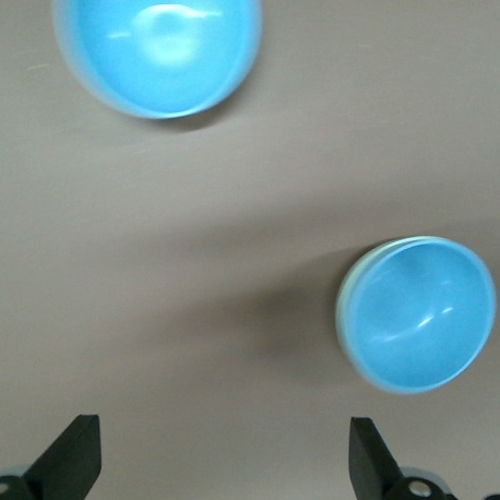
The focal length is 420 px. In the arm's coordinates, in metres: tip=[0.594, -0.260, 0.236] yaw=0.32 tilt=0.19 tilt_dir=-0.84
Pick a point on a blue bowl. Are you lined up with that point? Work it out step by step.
Blue bowl: at (419, 317)
Going straight down, the gripper lands at: (222, 267)
Offset right in the image ~ 0.194 m
Offset up in the image ~ -0.057 m
Image right, in the arm's axes = (cos(yaw), sin(yaw)) = (cos(0.32), sin(0.32)) = (0.949, 0.315)
Image up, in the arm's axes = (-sin(yaw), cos(yaw)) = (-0.315, 0.949)
Move = offset right * image right + offset up * image up = 0.194 * (0.949, 0.315) + (-0.057) * (-0.315, 0.949) = (0.202, 0.007) m
Target = tip + move = (0.594, -0.260) + (0.202, 0.007) = (0.796, -0.253) m
Length of the move = sqrt(0.202**2 + 0.007**2) = 0.202 m
Lined up (within 0.02 m)? 0.202 >= 0.02, so no
